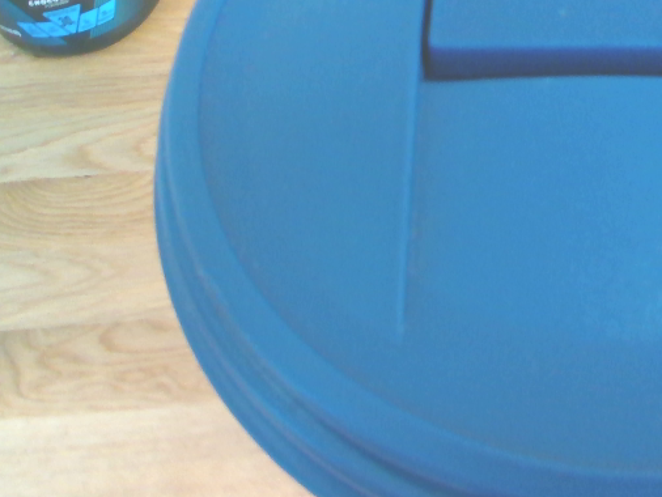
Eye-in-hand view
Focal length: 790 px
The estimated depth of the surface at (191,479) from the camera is 38.8 centimeters.
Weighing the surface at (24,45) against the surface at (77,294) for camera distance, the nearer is the surface at (77,294).
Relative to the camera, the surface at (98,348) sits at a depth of 42.8 centimeters.
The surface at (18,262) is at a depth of 46.1 centimeters.
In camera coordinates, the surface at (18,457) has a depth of 40.4 centimeters.
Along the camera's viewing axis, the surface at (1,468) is 40.3 centimeters out.
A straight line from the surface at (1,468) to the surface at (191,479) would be 9.7 centimeters long.
